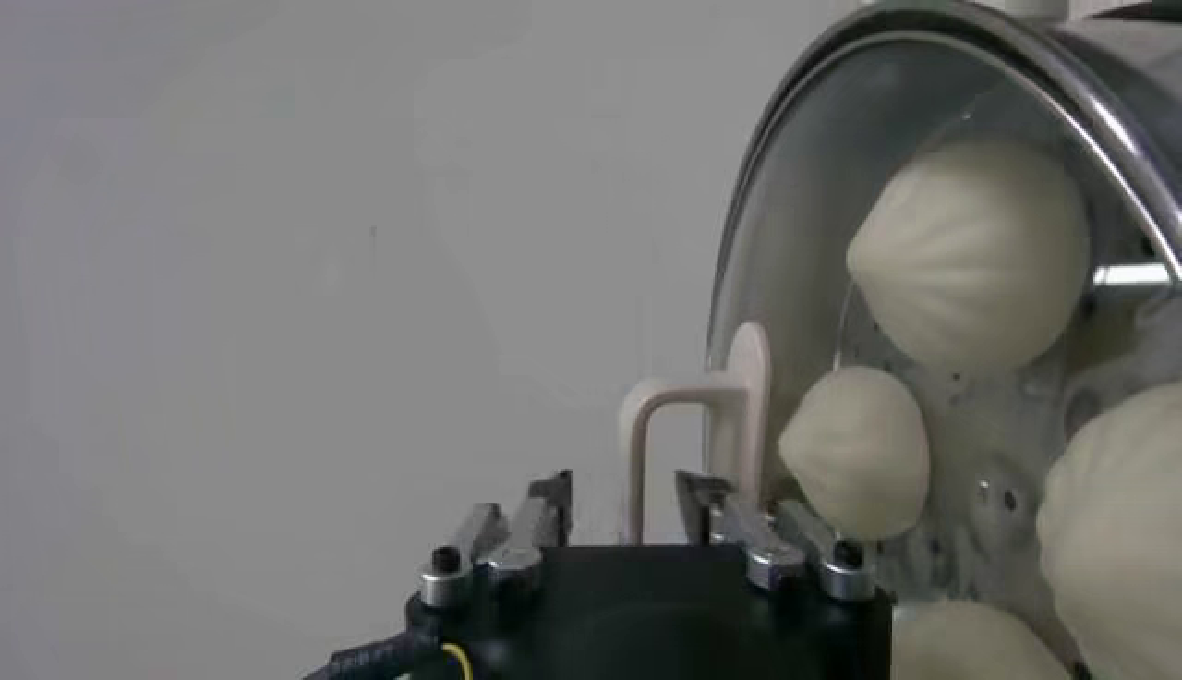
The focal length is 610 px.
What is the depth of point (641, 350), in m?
0.515
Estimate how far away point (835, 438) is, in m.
0.257
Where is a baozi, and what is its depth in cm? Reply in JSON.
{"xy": [966, 250], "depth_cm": 18.1}
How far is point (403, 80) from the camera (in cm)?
48.0
